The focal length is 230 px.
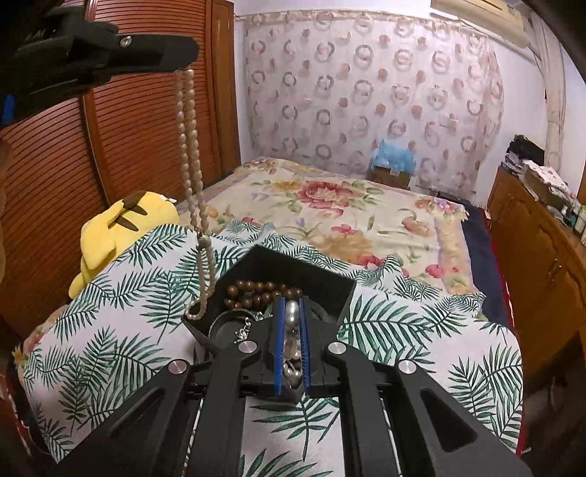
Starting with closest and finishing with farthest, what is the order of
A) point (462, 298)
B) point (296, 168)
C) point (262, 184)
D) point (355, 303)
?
point (355, 303)
point (462, 298)
point (262, 184)
point (296, 168)

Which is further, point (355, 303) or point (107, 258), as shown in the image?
point (107, 258)

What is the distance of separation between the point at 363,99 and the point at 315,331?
1.957m

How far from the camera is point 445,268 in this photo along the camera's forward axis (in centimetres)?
68.4

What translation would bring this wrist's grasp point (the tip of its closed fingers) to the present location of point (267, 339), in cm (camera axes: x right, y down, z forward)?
(-1.1, 0.2, -3.9)

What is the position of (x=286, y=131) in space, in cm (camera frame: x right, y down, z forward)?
(-4.5, -108.2, 191.9)

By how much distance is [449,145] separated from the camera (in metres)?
1.369

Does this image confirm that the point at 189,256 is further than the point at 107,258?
No

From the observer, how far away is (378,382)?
66mm

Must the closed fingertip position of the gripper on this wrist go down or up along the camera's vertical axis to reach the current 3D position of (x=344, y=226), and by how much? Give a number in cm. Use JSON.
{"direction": "up", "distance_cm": 11.9}

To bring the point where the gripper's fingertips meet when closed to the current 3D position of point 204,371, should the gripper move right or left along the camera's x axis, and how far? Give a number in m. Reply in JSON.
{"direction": "left", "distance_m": 0.034}

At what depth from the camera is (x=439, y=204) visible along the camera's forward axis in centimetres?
102.9

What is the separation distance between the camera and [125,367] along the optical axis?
0.616ft

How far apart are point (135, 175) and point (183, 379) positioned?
0.999 metres

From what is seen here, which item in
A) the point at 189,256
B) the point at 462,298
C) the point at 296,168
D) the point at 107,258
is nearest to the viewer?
the point at 189,256

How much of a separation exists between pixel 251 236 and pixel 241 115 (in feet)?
5.735

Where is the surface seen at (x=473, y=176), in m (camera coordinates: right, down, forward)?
(1.544, -0.603, 1.384)

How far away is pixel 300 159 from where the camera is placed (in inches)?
80.48

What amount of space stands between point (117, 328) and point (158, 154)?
888mm

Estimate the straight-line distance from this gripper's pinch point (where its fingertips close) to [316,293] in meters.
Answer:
0.126

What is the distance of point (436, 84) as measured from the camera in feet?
3.708

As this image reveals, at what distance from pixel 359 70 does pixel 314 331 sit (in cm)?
198.9

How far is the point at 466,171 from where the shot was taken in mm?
1394

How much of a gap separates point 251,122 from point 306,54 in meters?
0.886

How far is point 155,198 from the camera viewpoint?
633mm

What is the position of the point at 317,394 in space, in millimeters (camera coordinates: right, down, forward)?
(9, 52, 67)

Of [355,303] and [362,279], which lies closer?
[355,303]
